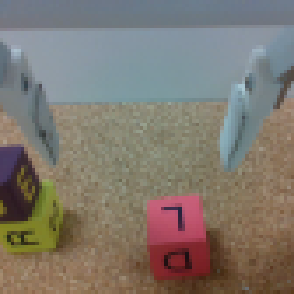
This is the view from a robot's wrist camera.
<question>Two claims: the purple block at (x=19, y=176) is to the left of the pink block at (x=180, y=236), or the purple block at (x=19, y=176) is to the right of the pink block at (x=180, y=236), from the camera's view. Which direction appears in the false claim: right or left? Format: JSON</question>
<answer>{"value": "right"}</answer>
<question>Is there more horizontal room between the yellow-green block at (x=33, y=218) and the right edge of the photo than between it and the left edge? Format: JSON</question>
<answer>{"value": "yes"}</answer>
<question>To drag the purple block at (x=19, y=176) away from the centre of the photo, which way should it be pulled, left or right? Format: JSON</question>
<answer>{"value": "left"}</answer>
<question>Swinging the camera to the left, is the yellow-green block at (x=33, y=218) lost from view later or earlier than the middle of the current shot? Format: JSON</question>
<answer>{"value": "later"}</answer>
